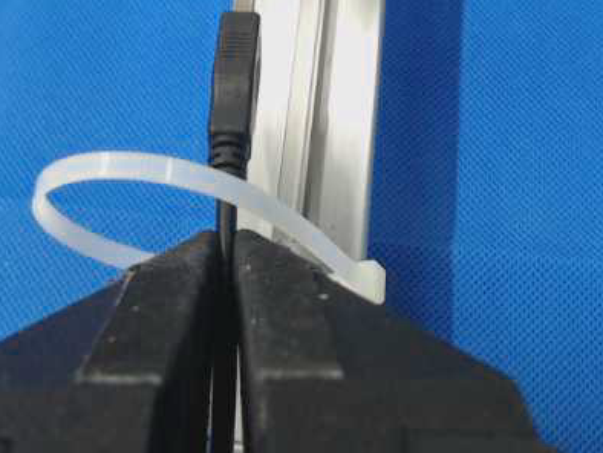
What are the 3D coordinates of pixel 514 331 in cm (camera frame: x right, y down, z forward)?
(4.7, 2.3, 22.5)

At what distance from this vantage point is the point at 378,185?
9.40 inches

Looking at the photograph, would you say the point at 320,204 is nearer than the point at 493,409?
No

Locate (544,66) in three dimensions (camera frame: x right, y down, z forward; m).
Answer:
(0.061, -0.040, 0.255)

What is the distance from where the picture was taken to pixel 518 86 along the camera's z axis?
0.252 meters

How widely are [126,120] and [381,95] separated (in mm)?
64

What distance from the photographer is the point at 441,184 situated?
24.0cm

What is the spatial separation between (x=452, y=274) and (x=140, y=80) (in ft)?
0.298

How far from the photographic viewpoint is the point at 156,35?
254 millimetres

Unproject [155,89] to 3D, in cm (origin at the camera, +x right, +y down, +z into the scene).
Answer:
(-3.7, -3.4, 24.7)

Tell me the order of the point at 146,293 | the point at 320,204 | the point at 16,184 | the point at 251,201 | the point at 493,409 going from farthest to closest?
1. the point at 16,184
2. the point at 320,204
3. the point at 251,201
4. the point at 146,293
5. the point at 493,409

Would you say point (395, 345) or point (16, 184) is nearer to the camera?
point (395, 345)

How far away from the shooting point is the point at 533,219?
237mm

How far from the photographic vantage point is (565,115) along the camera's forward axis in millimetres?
249

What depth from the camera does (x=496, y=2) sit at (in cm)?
26.3

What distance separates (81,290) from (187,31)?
0.075 metres

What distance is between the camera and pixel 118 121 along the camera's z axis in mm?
243

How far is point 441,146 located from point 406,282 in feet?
0.122

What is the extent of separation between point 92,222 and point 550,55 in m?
0.122

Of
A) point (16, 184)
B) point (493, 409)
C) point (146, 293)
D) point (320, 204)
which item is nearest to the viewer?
point (493, 409)

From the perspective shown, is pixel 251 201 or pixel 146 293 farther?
pixel 251 201

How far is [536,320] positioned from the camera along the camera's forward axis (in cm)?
22.7
